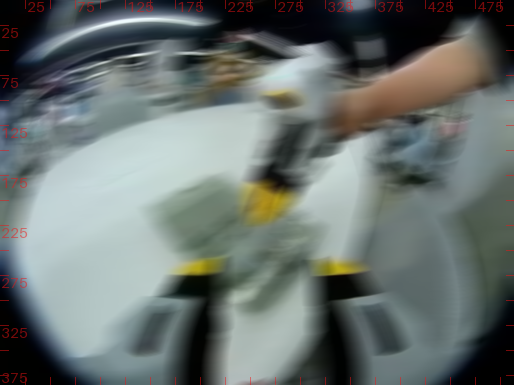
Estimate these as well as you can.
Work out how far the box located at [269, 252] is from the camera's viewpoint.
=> Depth: 26.0 cm.
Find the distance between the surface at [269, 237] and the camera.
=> The depth is 28.5 cm.
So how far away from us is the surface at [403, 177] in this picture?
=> It's about 230.3 cm away.
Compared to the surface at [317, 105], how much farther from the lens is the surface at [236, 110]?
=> 98.1 cm behind.
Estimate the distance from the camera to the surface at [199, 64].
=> That's 312.7 cm.
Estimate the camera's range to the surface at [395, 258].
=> Maybe 20.0 cm.
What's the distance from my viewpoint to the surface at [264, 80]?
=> Somewhere near 13.9 cm.
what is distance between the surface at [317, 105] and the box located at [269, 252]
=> About 21.9 cm apart.
